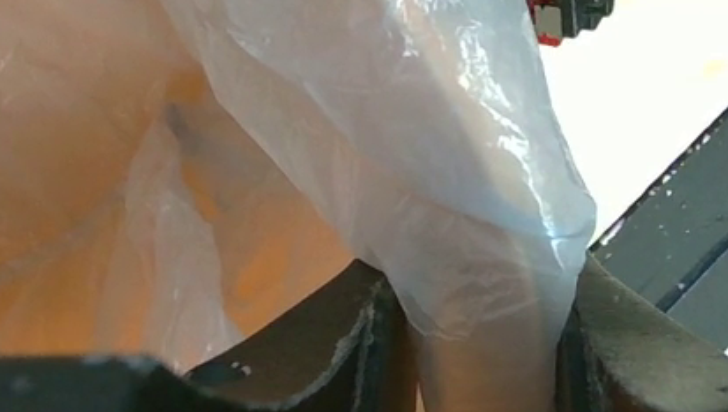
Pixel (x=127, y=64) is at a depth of 25.6 centimeters.
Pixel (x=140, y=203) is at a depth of 27.3 centimeters.
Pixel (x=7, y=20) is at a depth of 23.8 centimeters.
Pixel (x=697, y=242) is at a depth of 39.9 centimeters.
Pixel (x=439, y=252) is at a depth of 10.2 centimeters.
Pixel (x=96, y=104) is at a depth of 26.0 centimeters.
